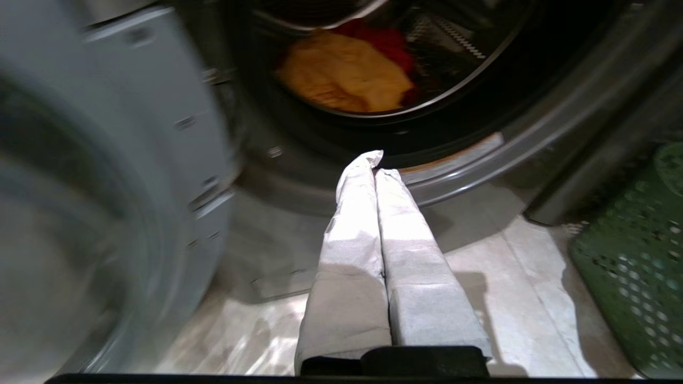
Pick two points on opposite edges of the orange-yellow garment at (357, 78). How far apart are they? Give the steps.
True span ≈ 22.5 cm
Endpoints: (288, 52), (402, 95)
Span in pixels = √((402 - 288)² + (95 - 52)²) = 122 px
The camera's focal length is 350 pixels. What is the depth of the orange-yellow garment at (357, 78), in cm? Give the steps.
Distance = focal length × true span / span in pixels = 350 × 22.5 / 122 = 64.5 cm
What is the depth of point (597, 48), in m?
0.417
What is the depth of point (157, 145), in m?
0.206
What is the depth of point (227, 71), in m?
0.292
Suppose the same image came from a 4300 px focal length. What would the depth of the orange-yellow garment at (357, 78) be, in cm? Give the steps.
Distance = focal length × true span / span in pixels = 4300 × 22.5 / 122 = 793.0 cm
